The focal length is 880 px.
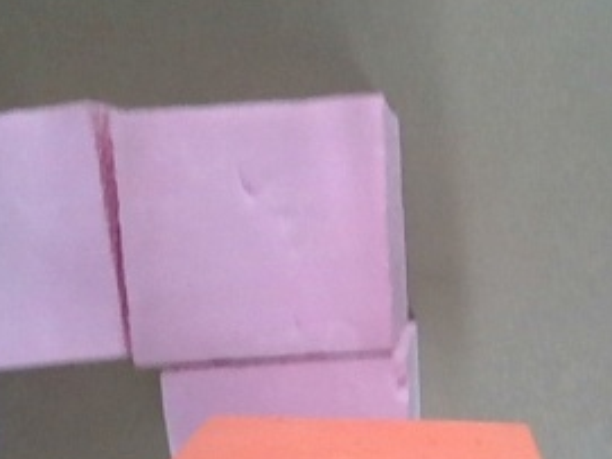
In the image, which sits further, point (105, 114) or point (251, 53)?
point (251, 53)

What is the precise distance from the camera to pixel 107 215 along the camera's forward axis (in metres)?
0.21

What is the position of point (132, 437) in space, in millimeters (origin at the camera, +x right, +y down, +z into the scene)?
(-54, 65, 274)

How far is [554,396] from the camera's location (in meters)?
0.25

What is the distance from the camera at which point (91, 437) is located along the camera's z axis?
27.6 centimetres

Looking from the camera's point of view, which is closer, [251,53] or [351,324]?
[351,324]

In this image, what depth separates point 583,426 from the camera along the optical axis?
25.3 centimetres

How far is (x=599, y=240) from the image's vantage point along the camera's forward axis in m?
0.25

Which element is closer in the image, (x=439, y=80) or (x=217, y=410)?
(x=217, y=410)

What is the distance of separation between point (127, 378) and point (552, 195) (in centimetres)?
14.0

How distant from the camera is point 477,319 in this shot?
10.12 inches

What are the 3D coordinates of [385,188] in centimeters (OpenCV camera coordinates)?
(1.8, -0.9, 20.3)

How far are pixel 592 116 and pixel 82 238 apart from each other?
144 mm

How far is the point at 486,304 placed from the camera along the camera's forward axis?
257mm

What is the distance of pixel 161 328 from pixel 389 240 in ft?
0.19

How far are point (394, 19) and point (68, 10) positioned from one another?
0.09m

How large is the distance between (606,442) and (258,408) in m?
0.11

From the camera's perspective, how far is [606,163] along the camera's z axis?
0.820ft

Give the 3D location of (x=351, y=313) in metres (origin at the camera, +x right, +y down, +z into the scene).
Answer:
(0.011, 0.019, 0.203)

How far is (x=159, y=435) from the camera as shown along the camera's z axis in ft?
0.90

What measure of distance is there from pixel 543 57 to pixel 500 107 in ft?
0.06
